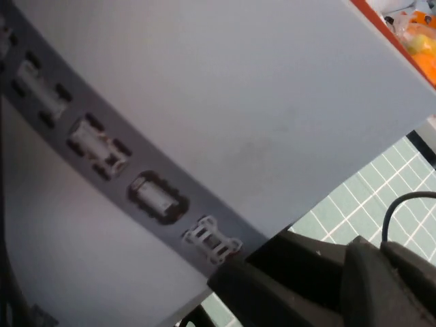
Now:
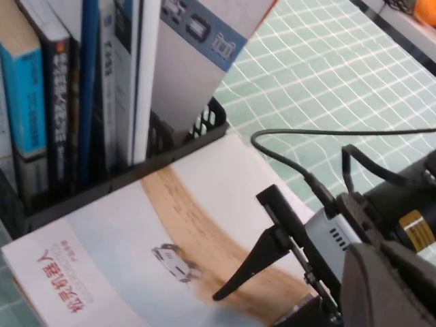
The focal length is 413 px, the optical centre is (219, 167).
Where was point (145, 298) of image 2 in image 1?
out of view
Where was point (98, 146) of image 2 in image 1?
out of view
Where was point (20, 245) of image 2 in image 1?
out of view
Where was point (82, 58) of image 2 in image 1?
out of view
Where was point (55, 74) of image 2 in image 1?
out of view
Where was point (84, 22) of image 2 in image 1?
out of view
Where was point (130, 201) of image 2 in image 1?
out of view
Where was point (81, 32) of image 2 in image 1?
out of view
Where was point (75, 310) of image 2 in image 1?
out of view
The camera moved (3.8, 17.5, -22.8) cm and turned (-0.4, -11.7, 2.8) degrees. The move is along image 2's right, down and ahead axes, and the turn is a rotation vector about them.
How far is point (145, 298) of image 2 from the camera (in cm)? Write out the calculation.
In image 1: out of view, so can't triangulate
Depth ≈ 38.1 cm
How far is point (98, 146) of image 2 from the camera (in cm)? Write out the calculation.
In image 1: out of view, so can't triangulate
Depth ≈ 41.3 cm
